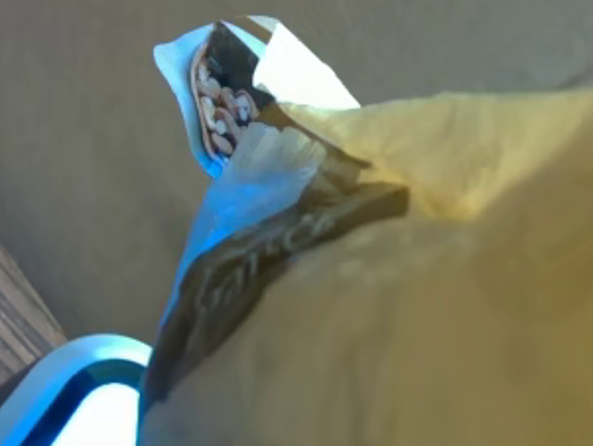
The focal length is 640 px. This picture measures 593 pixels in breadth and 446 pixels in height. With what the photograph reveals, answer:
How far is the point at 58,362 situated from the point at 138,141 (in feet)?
0.39

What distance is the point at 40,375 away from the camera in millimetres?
167

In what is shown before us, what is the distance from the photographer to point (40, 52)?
28.2cm

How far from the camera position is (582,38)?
19.3 cm

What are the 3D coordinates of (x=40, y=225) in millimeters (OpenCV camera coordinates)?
(-107, 2, 299)

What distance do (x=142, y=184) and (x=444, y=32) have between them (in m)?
0.13

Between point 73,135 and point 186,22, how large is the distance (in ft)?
0.23

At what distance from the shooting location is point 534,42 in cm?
19.9

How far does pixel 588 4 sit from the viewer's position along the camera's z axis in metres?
0.19

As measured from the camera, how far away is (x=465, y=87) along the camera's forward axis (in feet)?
0.69

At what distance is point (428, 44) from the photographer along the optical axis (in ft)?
0.70

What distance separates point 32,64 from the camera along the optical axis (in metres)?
0.28

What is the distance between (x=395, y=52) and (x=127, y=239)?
13.6 centimetres

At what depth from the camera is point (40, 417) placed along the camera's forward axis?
16.1 centimetres

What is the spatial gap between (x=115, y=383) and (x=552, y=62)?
160 mm

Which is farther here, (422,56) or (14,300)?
(14,300)

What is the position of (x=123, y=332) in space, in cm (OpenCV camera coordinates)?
(-7.3, 4.8, 29.2)

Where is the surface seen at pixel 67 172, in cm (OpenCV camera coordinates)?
(-9.2, -2.0, 28.7)

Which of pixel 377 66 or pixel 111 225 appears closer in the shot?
pixel 377 66

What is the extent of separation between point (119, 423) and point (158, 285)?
0.11m
